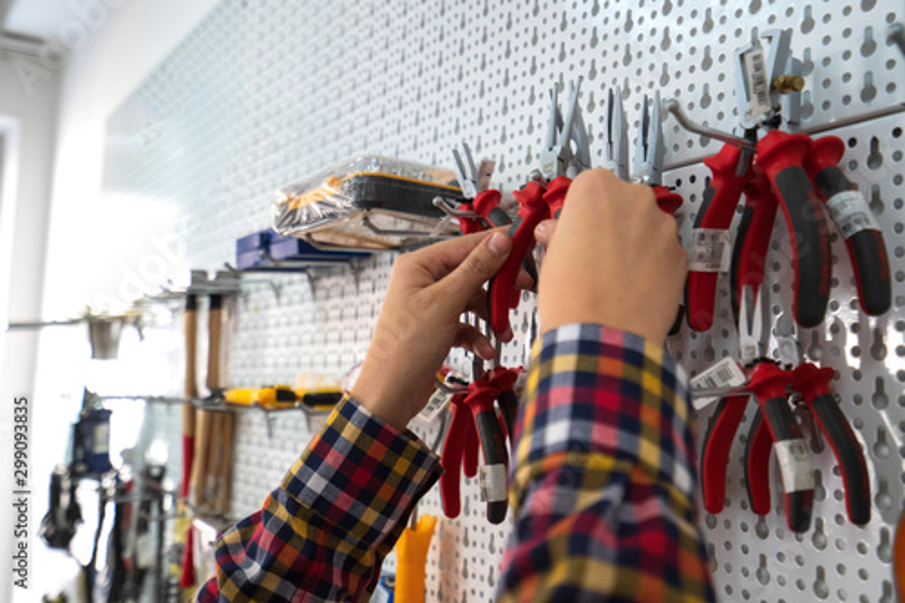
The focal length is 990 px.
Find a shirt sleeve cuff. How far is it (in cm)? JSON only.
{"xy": [609, 402], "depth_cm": 45.6}
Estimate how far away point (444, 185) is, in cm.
83.8
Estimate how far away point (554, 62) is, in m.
0.82
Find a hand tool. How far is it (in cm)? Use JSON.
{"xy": [773, 169], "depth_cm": 56.2}
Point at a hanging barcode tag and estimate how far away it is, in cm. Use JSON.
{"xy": [757, 82], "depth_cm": 59.0}
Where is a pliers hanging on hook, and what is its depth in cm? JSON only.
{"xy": [542, 198], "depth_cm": 65.2}
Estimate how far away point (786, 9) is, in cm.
64.4
